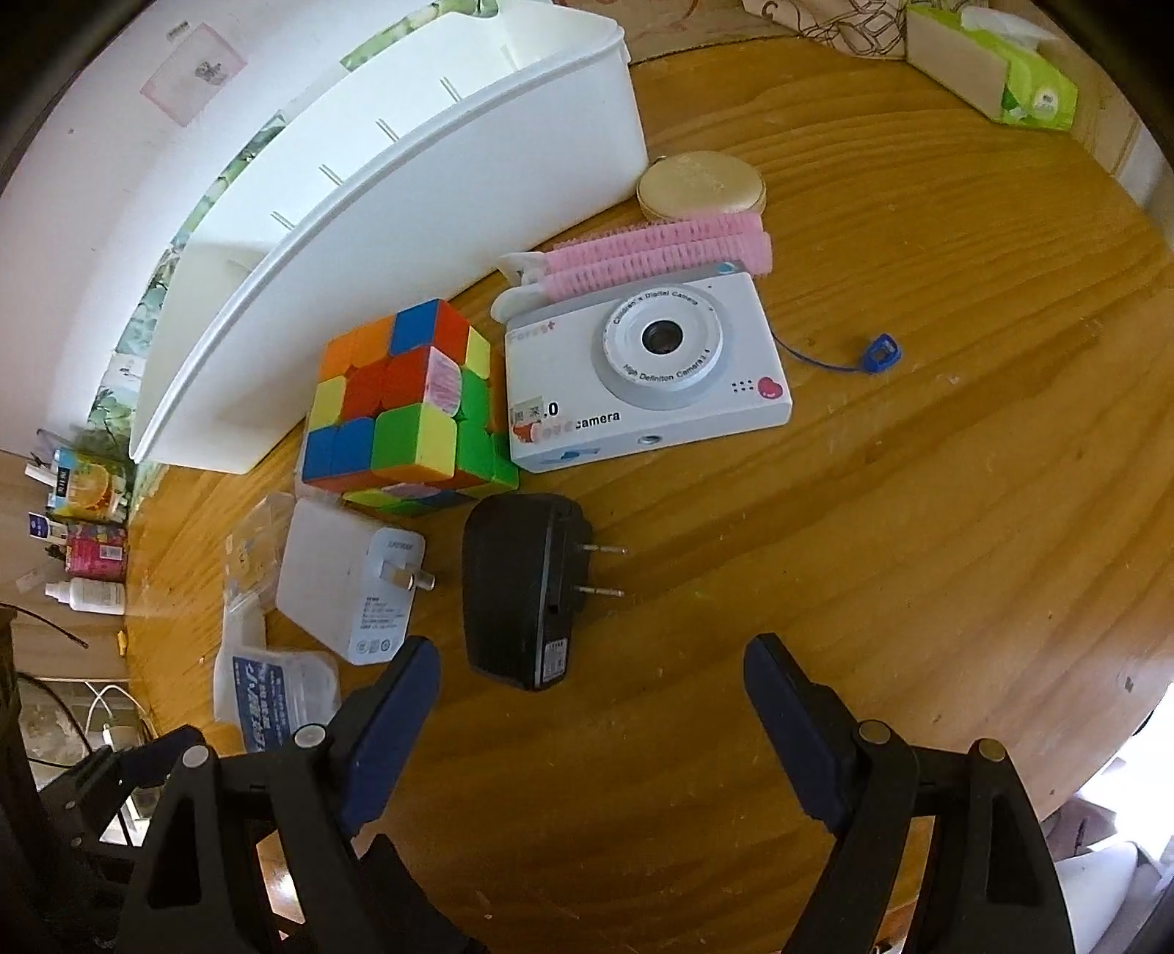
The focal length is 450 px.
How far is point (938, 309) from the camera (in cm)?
12.2
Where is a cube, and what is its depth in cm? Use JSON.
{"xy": [403, 412], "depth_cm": 11.7}
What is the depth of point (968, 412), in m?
0.115
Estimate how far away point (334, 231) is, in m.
0.118
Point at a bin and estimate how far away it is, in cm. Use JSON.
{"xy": [411, 240], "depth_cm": 14.1}
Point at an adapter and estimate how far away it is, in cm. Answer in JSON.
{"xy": [524, 588], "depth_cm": 12.9}
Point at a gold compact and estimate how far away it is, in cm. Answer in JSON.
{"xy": [699, 182], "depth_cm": 14.2}
